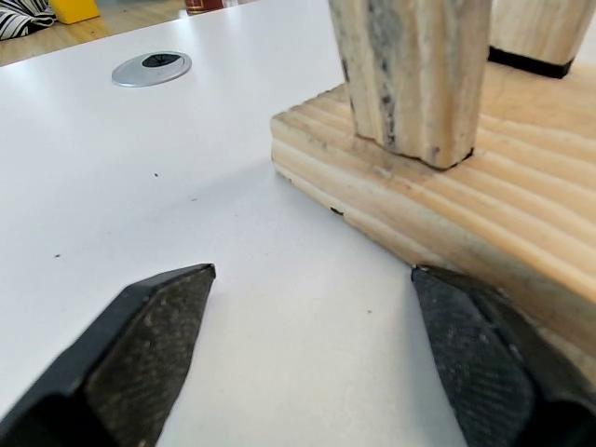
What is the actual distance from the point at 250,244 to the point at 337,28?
0.265 feet

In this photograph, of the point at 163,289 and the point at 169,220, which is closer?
the point at 163,289

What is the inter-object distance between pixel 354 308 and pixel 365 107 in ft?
0.231

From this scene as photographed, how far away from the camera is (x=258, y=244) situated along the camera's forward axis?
0.117 metres

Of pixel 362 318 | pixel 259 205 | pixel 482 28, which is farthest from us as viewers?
pixel 259 205

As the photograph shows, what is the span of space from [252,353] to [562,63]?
0.595 ft

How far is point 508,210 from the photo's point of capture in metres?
0.080

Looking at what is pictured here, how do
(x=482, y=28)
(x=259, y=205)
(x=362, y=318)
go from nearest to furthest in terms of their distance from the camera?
1. (x=482, y=28)
2. (x=362, y=318)
3. (x=259, y=205)

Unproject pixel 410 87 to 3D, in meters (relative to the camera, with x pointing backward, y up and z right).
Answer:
(-0.082, 0.046, 0.030)

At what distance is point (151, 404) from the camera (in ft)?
0.205

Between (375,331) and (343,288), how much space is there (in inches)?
0.73

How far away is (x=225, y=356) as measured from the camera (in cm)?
8.9

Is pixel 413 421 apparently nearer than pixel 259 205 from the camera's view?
Yes

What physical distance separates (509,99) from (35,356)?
0.665 feet

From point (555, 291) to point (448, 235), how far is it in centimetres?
2.8

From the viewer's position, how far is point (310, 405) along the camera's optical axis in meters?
0.080

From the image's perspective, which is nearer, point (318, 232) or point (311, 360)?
point (311, 360)

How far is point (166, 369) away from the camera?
0.221 ft

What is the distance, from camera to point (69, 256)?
117 mm

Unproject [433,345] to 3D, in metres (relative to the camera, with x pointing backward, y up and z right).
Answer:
(-0.087, -0.031, 0.039)

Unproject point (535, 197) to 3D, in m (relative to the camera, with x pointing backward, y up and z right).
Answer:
(-0.082, 0.014, 0.067)

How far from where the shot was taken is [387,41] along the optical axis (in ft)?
0.254

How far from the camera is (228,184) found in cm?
14.2
